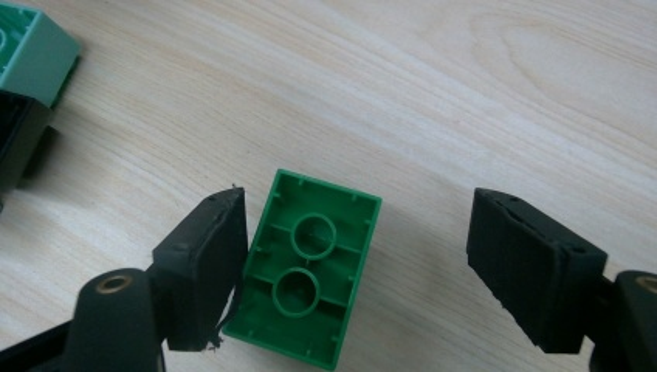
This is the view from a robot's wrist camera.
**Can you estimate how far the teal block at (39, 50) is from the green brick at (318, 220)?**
12.2 centimeters.

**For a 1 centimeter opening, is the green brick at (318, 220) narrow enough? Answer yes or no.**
No.

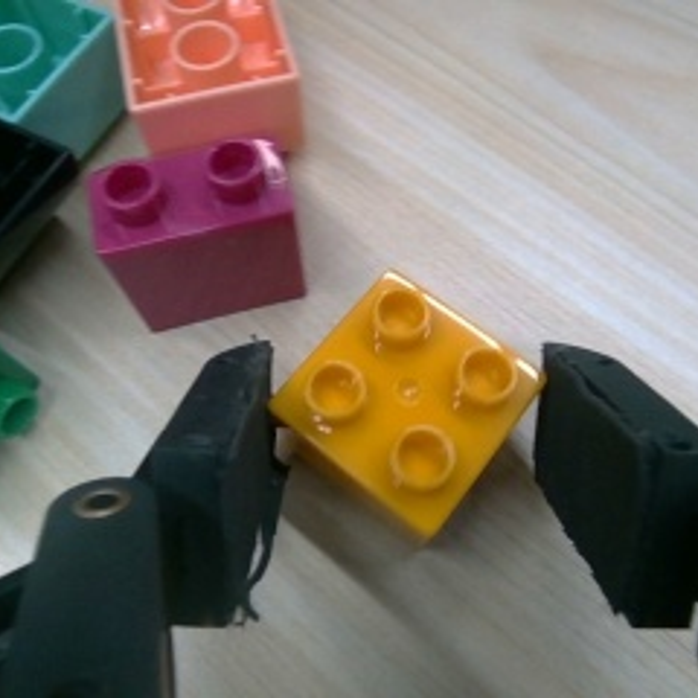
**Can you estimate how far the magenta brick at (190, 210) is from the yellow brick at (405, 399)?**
4.6 centimeters.

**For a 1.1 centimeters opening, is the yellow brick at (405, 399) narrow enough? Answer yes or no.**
No.

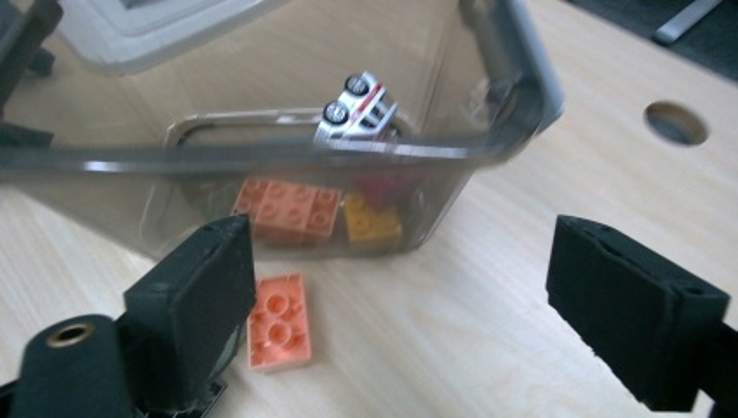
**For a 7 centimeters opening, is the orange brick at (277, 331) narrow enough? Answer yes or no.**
Yes.

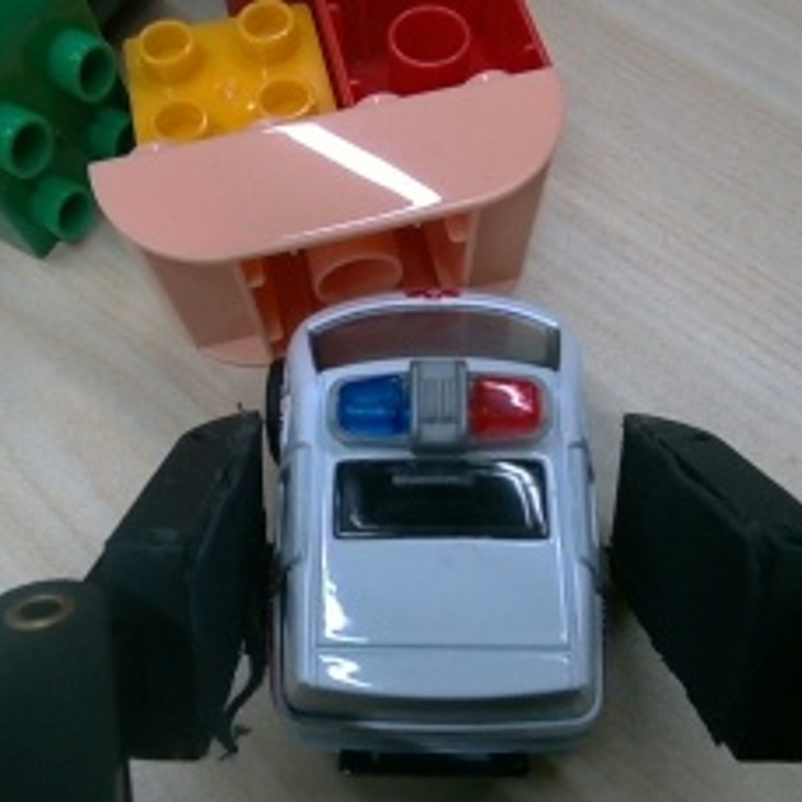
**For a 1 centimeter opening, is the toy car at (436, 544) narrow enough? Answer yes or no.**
No.

